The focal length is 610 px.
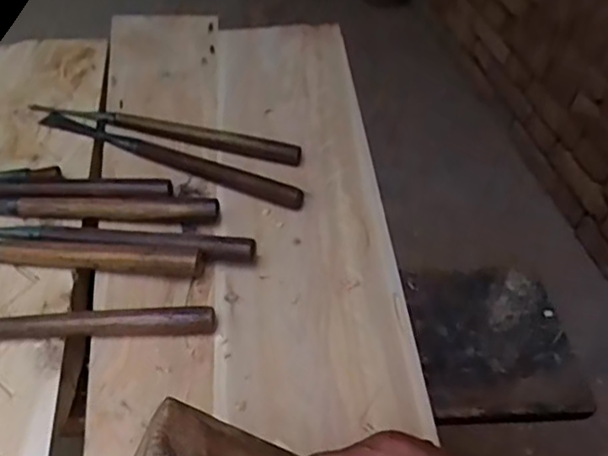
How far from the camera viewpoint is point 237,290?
438 millimetres

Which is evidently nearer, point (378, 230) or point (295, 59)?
point (378, 230)

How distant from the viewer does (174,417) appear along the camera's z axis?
0.832 feet

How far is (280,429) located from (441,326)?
0.21 m

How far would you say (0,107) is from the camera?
0.57m

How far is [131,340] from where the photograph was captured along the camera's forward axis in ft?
1.33

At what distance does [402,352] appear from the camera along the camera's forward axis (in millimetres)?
414

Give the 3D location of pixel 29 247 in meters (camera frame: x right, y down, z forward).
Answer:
(-0.196, 0.014, 0.433)

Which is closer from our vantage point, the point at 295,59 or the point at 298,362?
the point at 298,362

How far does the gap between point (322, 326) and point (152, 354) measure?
0.12m

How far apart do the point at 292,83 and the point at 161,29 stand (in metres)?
0.17

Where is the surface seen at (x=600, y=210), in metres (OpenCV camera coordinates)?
(0.727, -0.042, 1.491)

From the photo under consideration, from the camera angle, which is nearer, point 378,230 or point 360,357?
point 360,357

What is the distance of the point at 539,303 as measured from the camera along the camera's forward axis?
550 mm

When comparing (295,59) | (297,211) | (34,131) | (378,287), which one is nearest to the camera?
(378,287)

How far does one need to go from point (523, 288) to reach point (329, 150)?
8.61 inches

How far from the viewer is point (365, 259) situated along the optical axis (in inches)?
18.43

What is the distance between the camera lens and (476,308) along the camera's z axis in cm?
53.7

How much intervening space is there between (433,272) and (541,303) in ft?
0.32

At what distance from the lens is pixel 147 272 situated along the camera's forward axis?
0.43 metres

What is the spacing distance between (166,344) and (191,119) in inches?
9.93

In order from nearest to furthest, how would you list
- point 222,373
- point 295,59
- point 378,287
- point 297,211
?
1. point 222,373
2. point 378,287
3. point 297,211
4. point 295,59

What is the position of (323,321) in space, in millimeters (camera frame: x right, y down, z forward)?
(14, 66, 429)
